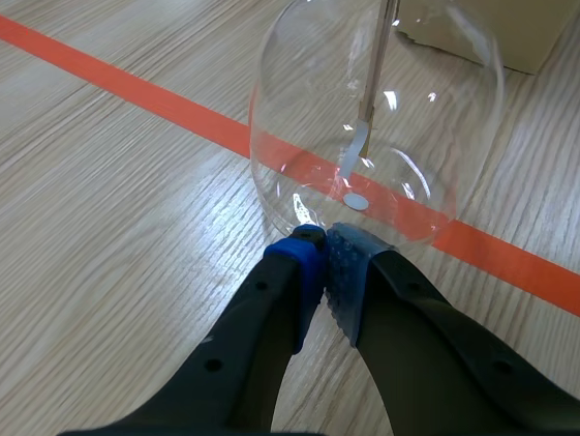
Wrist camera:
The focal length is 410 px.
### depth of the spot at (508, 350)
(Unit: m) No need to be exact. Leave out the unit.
0.08

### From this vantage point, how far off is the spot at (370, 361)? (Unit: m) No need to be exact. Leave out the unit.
0.12

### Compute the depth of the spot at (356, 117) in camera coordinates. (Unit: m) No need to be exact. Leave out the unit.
0.26

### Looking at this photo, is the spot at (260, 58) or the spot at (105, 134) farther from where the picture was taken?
spot at (260, 58)

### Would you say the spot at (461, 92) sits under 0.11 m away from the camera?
No.

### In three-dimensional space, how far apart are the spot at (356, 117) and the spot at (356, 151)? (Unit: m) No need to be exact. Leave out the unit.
0.03

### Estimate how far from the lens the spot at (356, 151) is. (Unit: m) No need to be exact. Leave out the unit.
0.24

